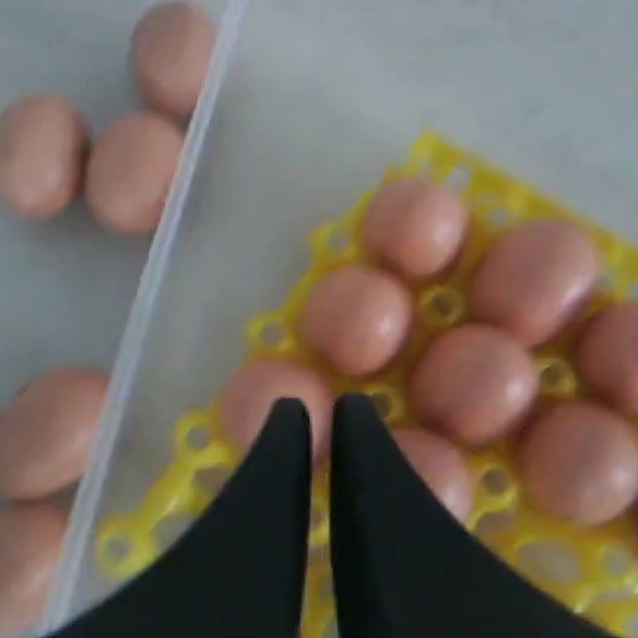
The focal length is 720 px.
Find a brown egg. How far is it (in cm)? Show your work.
Location: (39, 445)
Opposite edges: (25, 498), (59, 368)
Size in the image = √((59 - 25)² + (498 - 368)²) = 134 px
Physical size ≈ 4.8 cm
Distance from the camera = focal length · physical size / size in the image = 720 · 4.8 / 134 = 25.8 cm
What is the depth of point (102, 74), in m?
0.349
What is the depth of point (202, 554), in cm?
7.4
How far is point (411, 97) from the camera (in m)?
0.357
